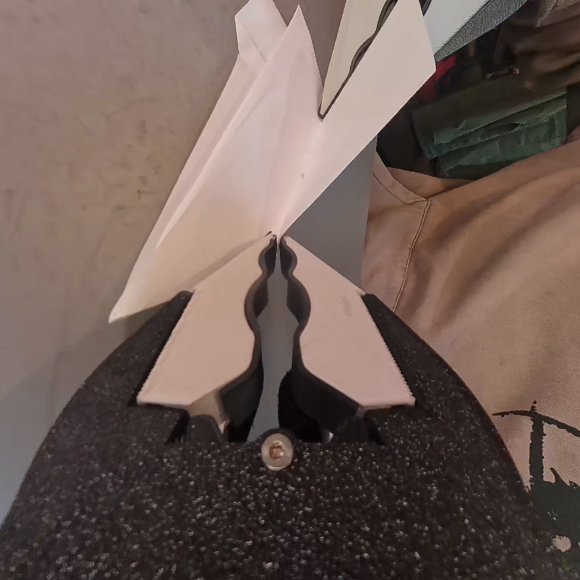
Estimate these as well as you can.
From the lens, the grey table at pixel (52,114) is about 9 centimeters away.
Comparing the spot at pixel (457,108) and the spot at pixel (100,257), the more distant object is the spot at pixel (457,108).
The depth of the spot at pixel (144,200) is 11 centimeters.
Measured from the camera, the farther of the spot at pixel (244,130) and the spot at pixel (93,206) is the spot at pixel (244,130).
Along the camera's viewing axis, the spot at pixel (247,193) is 15 centimeters out.
In this image, the depth of the spot at pixel (509,94) is roughly 117 centimeters.
